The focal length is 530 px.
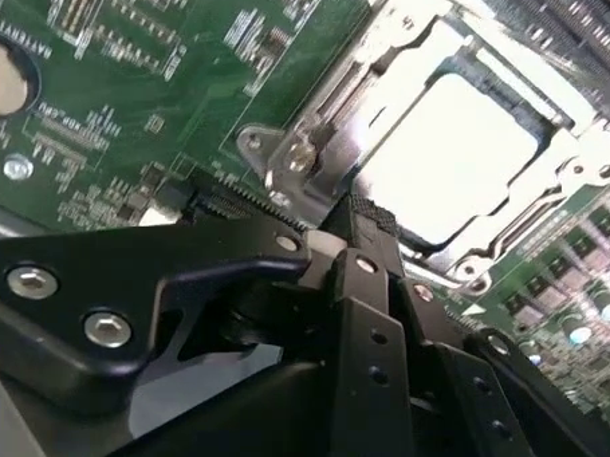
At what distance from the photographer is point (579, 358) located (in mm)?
213

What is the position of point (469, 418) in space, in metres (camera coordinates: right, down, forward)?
(0.027, 0.031, 0.083)

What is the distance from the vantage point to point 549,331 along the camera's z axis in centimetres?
20.4

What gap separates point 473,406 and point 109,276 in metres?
0.062

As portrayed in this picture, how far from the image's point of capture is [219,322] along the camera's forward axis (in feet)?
0.361

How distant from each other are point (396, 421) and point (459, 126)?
9.7cm

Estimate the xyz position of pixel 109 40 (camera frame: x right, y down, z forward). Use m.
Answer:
(-0.051, -0.049, 0.142)

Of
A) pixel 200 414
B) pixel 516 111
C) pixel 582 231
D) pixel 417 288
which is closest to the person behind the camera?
pixel 200 414

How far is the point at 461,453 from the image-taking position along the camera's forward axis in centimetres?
8.0

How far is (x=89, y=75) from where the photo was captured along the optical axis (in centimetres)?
14.7

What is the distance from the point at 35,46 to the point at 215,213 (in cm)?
6.5

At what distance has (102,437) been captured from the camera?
7.0cm

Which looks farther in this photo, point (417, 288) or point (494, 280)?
point (494, 280)

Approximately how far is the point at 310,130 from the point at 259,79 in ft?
0.064

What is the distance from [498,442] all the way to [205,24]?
0.391ft

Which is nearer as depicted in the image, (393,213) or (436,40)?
(436,40)

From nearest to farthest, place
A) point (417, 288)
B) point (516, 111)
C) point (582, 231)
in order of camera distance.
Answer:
point (417, 288) → point (516, 111) → point (582, 231)

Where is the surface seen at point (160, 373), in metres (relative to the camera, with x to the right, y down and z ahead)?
(-0.027, 0.027, 0.098)

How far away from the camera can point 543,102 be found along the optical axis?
0.150 metres

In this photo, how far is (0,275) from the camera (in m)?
0.073

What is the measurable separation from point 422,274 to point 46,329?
136 mm

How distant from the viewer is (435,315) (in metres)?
0.120

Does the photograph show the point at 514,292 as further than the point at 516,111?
Yes
